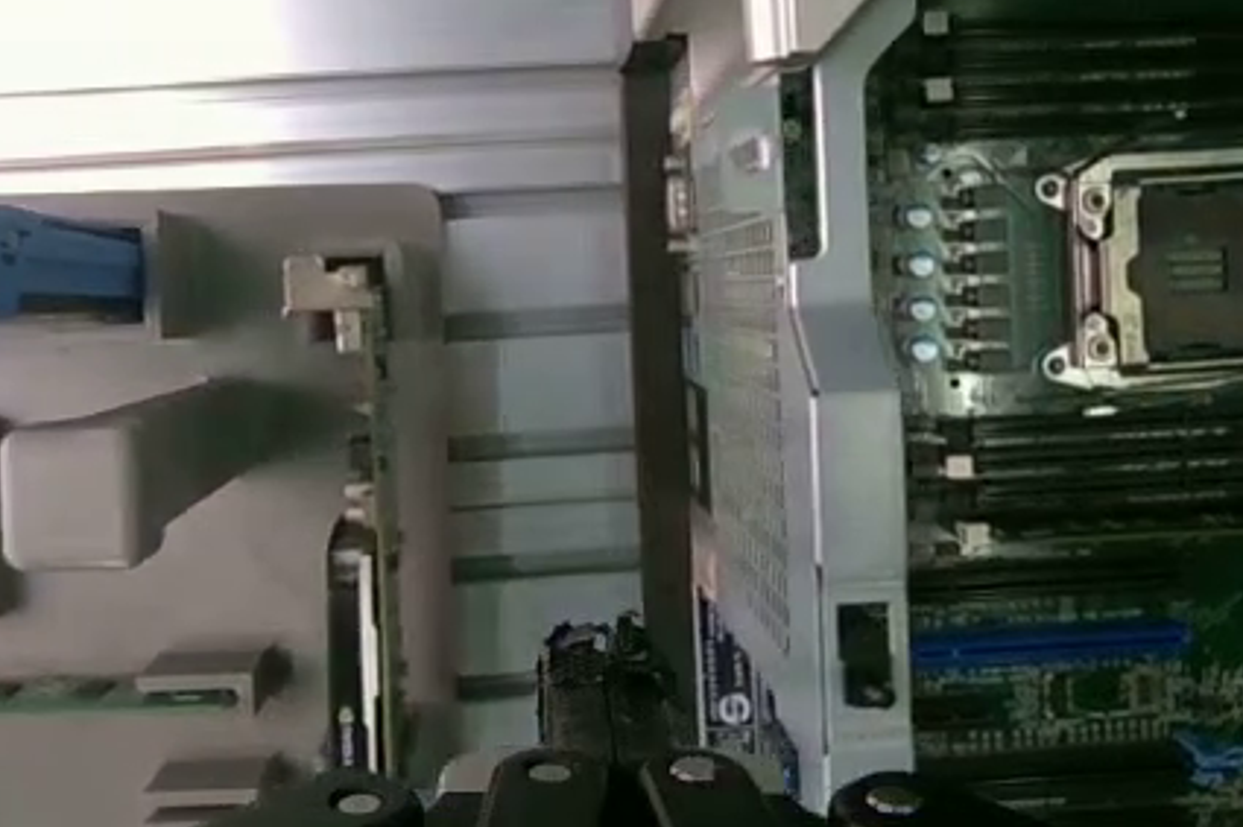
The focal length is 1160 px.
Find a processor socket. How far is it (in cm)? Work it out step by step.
Position in the image: (1197, 246)
Edges: (1190, 153), (1200, 387)
Apparent size = √((1200 - 1190)² + (387 - 153)²) = 234 px
Real size ≈ 7.4 cm
Distance = focal length × real size / apparent size = 1160 × 7.4 / 234 = 36.7 cm
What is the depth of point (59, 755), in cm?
36.9
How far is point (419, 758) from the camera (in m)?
0.370
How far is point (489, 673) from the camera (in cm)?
38.1
